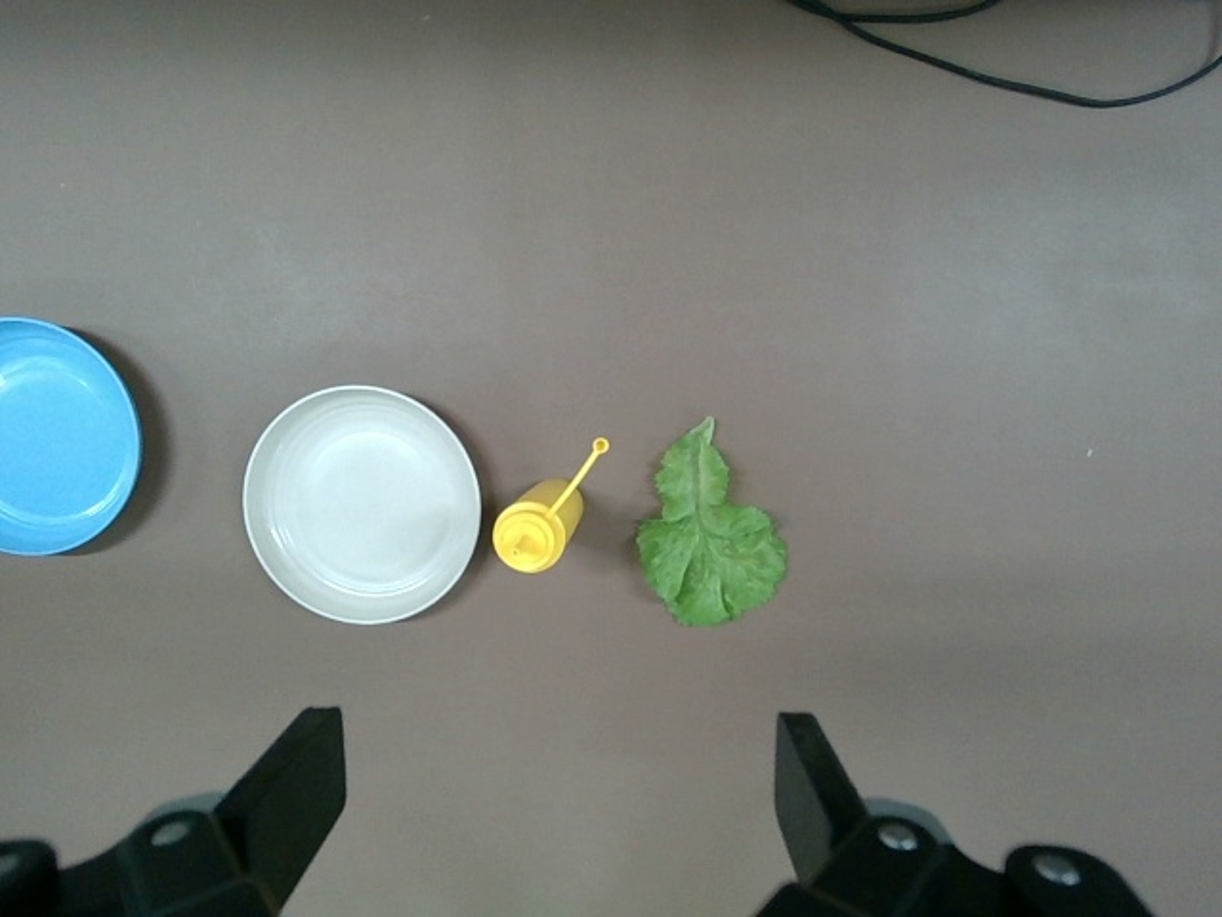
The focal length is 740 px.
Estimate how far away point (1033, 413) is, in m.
0.60
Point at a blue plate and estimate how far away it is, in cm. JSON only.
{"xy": [69, 425], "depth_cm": 62.0}
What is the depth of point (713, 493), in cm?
59.7
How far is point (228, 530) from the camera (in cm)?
63.6
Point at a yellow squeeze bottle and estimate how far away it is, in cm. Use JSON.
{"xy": [531, 533], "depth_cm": 46.9}
